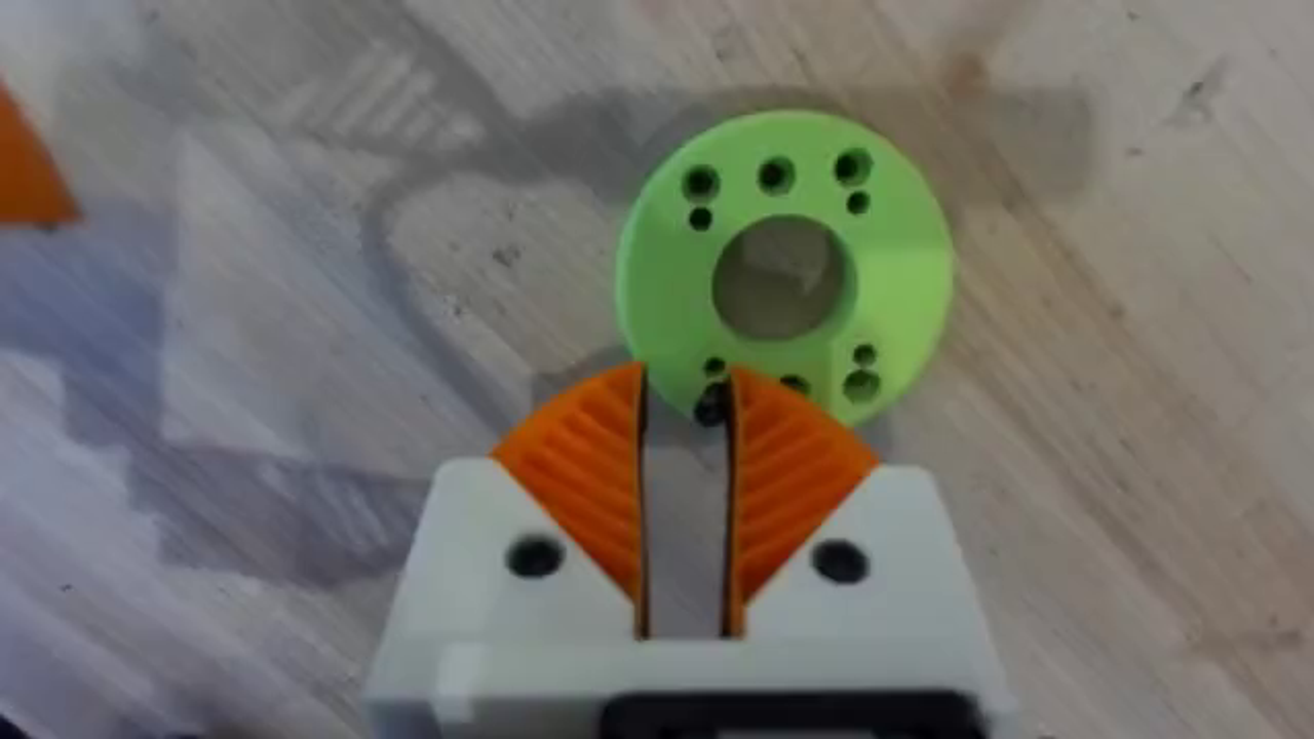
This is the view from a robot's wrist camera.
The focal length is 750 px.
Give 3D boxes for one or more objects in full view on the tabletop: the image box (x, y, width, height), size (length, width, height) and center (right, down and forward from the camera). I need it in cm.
1. green plastic ring: [618, 111, 335, 314]; [8.8, 7.9, 2.2]; [3.5, -2.8, 20.5] cm

